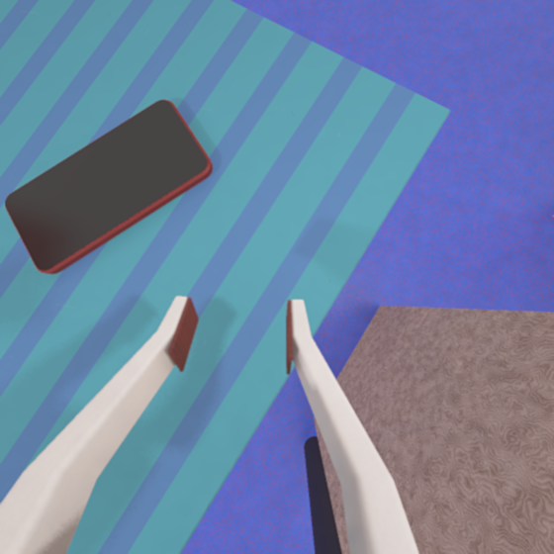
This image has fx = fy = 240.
[INFO] est. distance the point at (271, 32) to the phone at (107, 187): 183 mm
[INFO] est. distance the point at (548, 57) to the point at (353, 348): 1646 mm
[INFO] est. distance the point at (451, 56) to the point at (128, 312): 1735 mm
[INFO] est. distance the point at (34, 318) to the point at (303, 258): 208 mm
[INFO] the phone at (107, 187) depth value: 177 mm
[INFO] depth reading for the point at (353, 348): 1015 mm
[INFO] the point at (548, 57) distance to camera: 1110 mm
